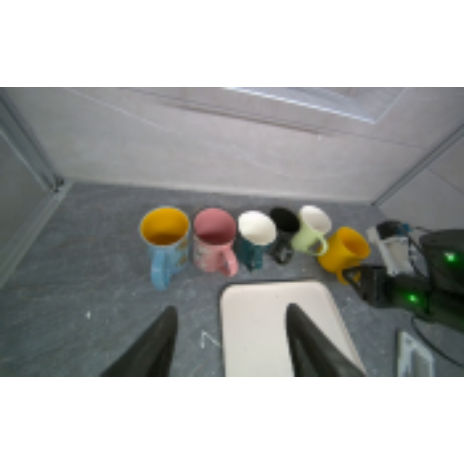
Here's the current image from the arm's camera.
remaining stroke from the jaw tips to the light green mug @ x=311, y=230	10.8 in
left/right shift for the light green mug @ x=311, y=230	right 7.5 in
